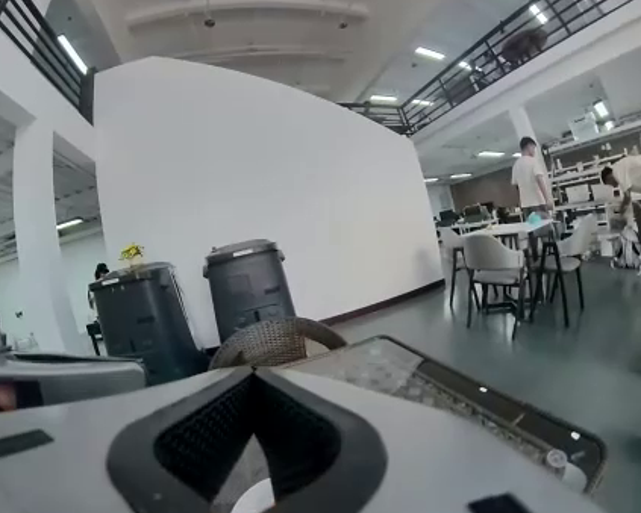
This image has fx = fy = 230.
Input: Camera distance of the spot at pixel (167, 150) (cm)? Digits only.
Output: 175
Input: Range to the spot at pixel (159, 339) (cm)? Digits only.
Output: 116
Input: How far is the spot at pixel (178, 295) from where the picture was taken (cm)? Digits only.
Output: 141
Input: depth check: the spot at pixel (264, 153) vs the spot at pixel (422, 186), which is farther
Output: spot at pixel (422, 186)
Input: Which of these two is further from the camera: the spot at pixel (367, 59), the spot at pixel (444, 323)?
Output: spot at pixel (367, 59)
Input: What is the direct line distance between the spot at pixel (444, 323) and the spot at pixel (422, 186) (cm)? Digits only.
Output: 178
Input: How far is it from the spot at pixel (367, 59) over to the spot at pixel (159, 339) (cm)? Digits only.
Output: 707
